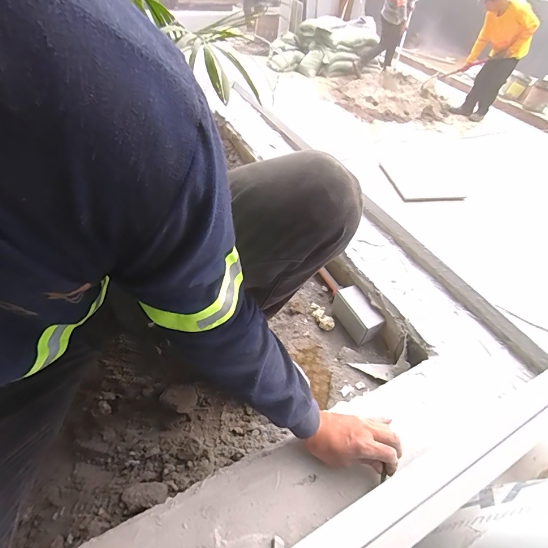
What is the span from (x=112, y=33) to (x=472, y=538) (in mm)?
1239

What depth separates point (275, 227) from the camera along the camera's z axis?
1.117 ft

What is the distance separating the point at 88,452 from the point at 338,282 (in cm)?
63.8

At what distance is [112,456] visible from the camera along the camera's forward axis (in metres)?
0.58

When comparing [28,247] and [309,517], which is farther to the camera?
[309,517]

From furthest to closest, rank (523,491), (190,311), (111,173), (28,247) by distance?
(523,491) > (190,311) > (28,247) > (111,173)

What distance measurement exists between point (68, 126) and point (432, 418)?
631 millimetres

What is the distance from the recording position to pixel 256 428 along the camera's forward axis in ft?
1.97

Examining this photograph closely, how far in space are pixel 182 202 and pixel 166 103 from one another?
0.04 meters

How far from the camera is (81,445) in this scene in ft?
1.94

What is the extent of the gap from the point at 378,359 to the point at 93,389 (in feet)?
1.92

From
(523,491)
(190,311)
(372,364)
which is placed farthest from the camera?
(523,491)

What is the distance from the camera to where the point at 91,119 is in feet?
0.42

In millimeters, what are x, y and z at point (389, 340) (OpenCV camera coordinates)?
(260, 150, 747)

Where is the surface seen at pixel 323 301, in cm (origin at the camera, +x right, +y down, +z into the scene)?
(13.0, 7.2, 87.3)

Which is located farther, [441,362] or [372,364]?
[372,364]

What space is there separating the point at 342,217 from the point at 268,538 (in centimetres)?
41.6

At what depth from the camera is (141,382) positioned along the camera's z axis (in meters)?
0.63

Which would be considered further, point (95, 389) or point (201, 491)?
point (95, 389)

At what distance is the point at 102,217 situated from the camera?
0.15m

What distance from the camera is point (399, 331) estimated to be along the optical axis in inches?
27.73

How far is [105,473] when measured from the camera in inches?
22.13

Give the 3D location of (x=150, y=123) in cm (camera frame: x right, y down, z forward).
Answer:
(-5.3, -6.4, 14.1)
